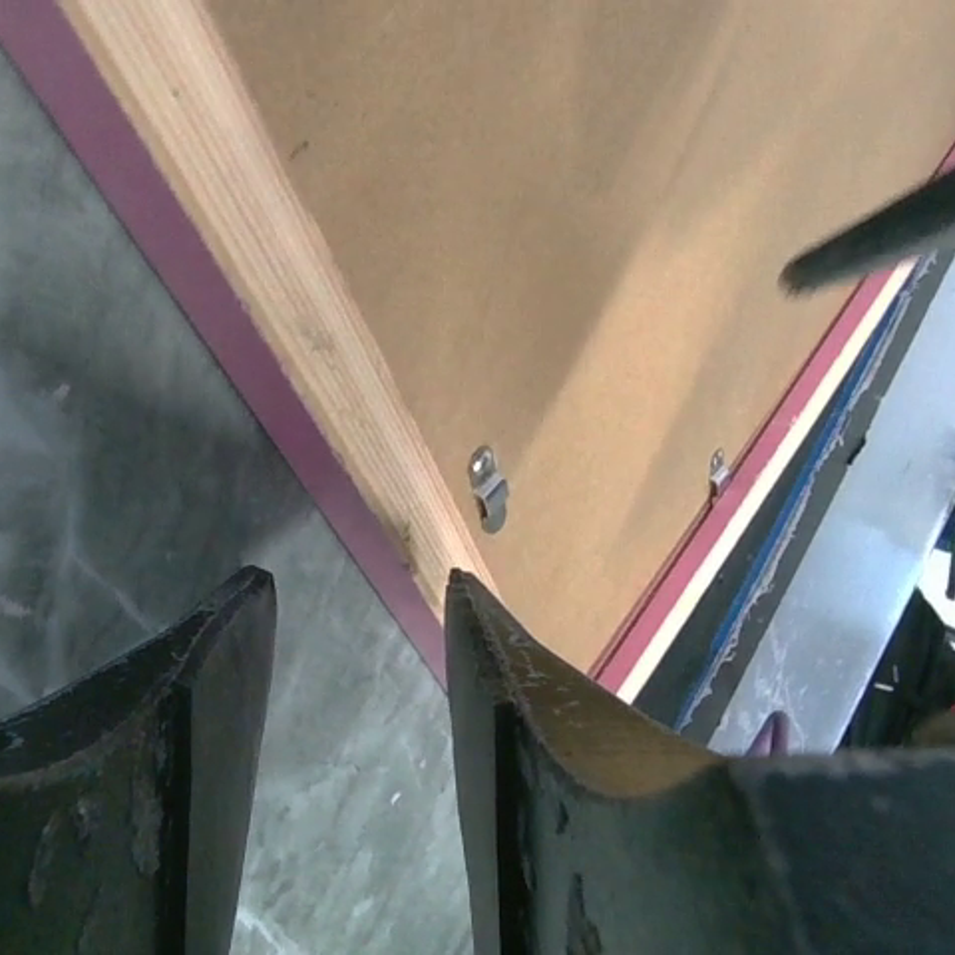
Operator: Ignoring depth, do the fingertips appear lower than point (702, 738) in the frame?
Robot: No.
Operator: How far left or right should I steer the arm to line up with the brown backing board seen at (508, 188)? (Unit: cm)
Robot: From here, 2.7 cm to the right.
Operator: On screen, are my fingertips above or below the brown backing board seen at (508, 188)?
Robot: In the picture, the fingertips are below the brown backing board seen at (508, 188).
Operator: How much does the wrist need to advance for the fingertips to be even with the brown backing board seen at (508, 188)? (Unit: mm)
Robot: Approximately 59 mm.
